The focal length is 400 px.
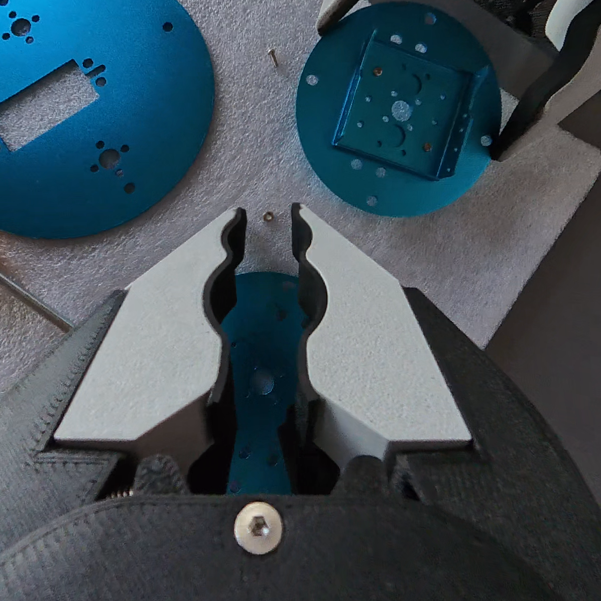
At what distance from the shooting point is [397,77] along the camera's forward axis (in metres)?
0.143

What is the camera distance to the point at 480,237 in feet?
0.529

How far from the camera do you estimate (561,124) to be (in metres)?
0.167

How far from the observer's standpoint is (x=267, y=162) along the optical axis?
155mm

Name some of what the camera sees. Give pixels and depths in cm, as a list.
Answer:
- little screw (272, 55): 15.3 cm
- tiny brass nut (267, 217): 15.3 cm

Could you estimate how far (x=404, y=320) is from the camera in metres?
0.089

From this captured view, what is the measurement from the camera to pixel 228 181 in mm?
153

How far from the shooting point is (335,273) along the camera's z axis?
0.100 m

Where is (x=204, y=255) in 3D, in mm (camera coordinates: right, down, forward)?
(-26, -13, 104)

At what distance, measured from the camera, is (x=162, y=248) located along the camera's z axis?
0.151 m

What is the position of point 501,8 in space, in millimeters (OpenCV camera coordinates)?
(467, -696, 895)

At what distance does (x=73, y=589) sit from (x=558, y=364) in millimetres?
169
